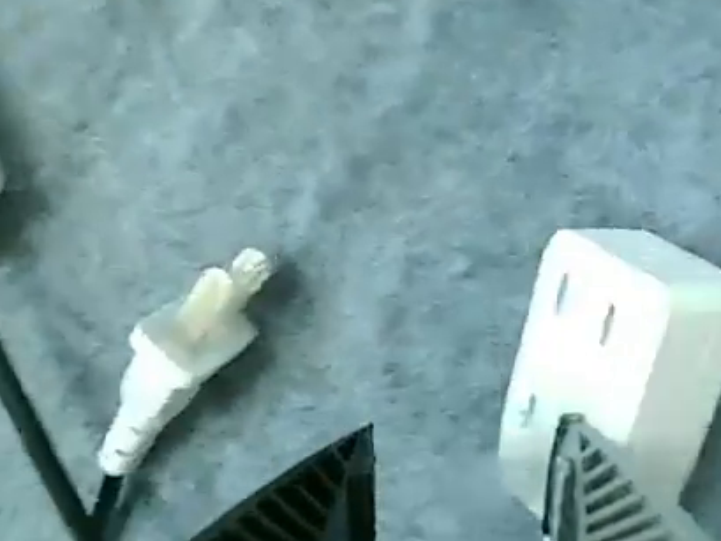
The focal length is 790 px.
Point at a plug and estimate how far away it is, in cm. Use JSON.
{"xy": [198, 333], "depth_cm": 13.8}
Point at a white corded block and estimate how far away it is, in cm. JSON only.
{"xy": [633, 333], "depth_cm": 12.1}
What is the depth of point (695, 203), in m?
0.137
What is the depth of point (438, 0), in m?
0.131
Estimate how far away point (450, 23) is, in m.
0.132
